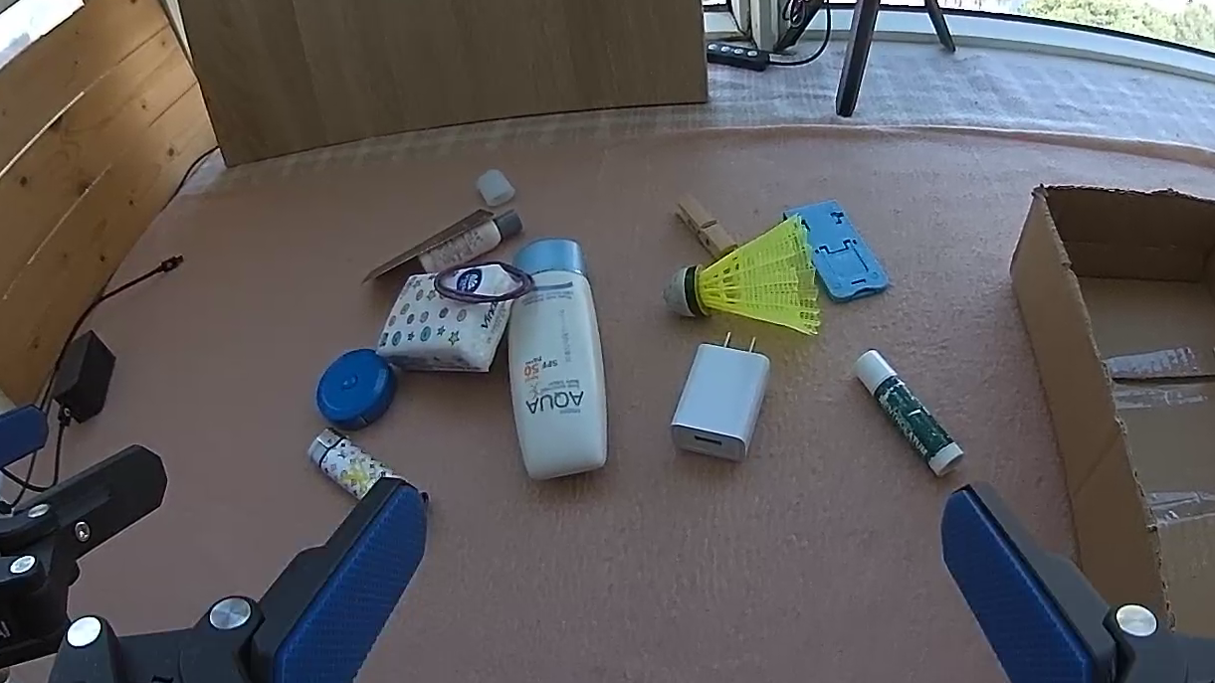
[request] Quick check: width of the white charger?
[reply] 3.5 centimeters
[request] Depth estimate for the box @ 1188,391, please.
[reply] 25.1 centimeters
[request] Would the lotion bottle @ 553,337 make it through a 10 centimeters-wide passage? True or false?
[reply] true
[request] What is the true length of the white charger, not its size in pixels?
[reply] 5.1 centimeters
